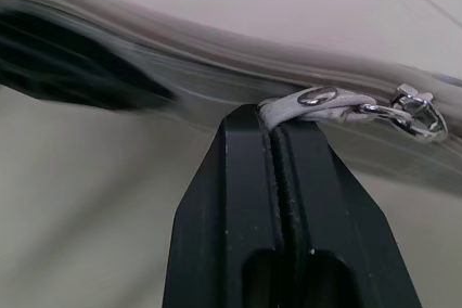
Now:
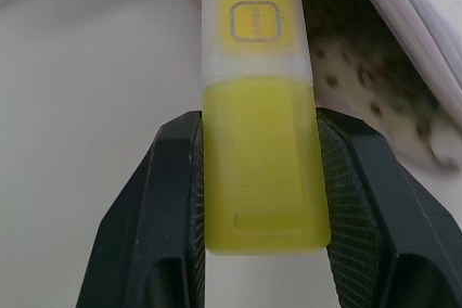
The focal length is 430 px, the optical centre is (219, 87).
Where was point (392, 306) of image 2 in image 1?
on the gripper
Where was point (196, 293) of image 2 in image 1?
on the gripper
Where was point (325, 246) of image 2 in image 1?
on the gripper
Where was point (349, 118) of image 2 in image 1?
on the gripper
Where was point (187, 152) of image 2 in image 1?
on the gripper
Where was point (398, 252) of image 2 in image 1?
on the gripper
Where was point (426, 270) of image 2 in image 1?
on the gripper
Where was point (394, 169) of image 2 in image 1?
on the gripper
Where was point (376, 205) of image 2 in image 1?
on the gripper
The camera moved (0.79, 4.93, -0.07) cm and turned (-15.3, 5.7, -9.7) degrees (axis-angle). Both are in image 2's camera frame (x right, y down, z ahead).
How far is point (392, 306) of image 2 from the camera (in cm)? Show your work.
Match in image 1: it moves with the camera, so can't triangulate
Estimated depth ~ 6.1 cm
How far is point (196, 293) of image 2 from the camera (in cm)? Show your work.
Match in image 1: it moves with the camera, so can't triangulate
Estimated depth ~ 6.2 cm
